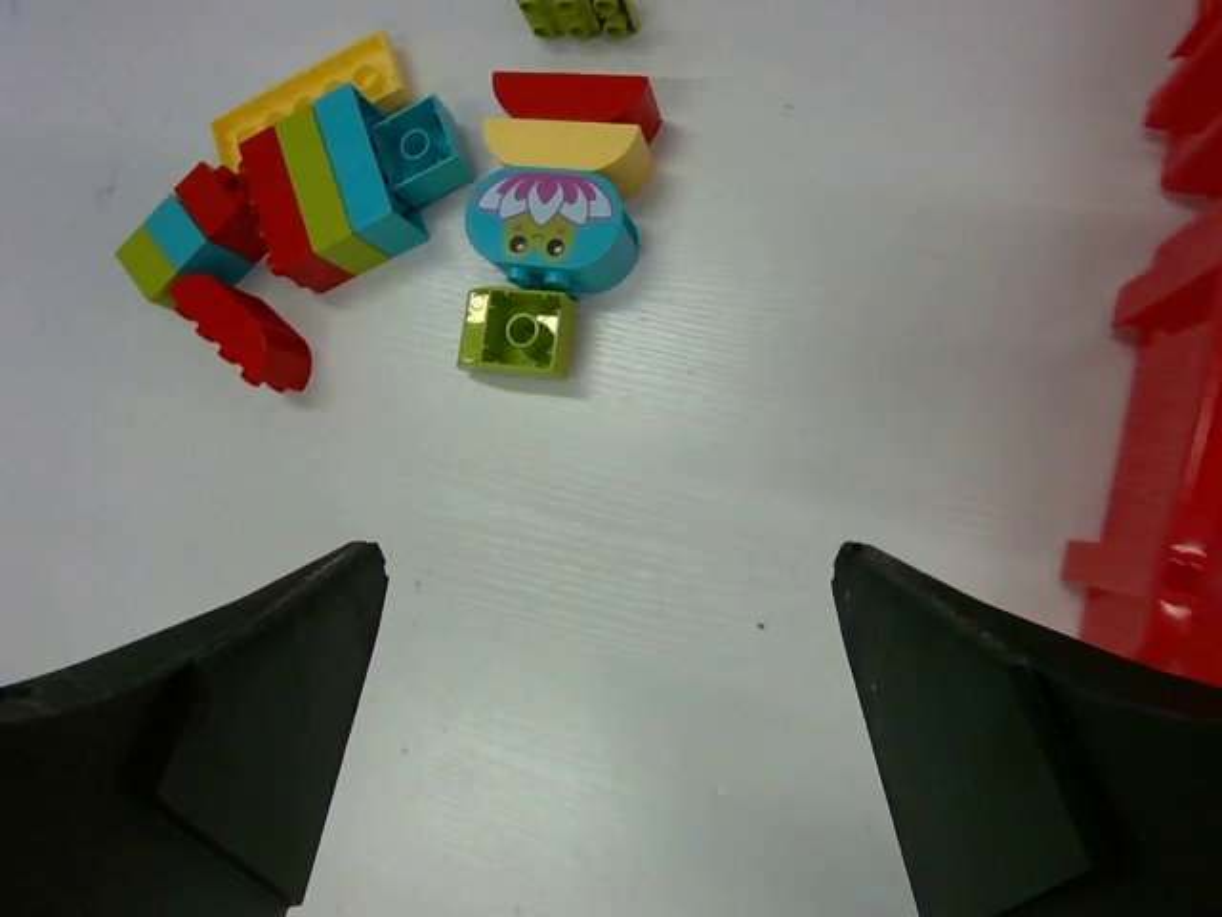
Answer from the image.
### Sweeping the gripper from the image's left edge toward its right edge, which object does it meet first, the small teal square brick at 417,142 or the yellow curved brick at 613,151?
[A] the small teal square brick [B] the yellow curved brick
A

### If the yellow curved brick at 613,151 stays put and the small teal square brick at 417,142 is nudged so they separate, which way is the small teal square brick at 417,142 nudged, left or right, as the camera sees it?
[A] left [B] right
A

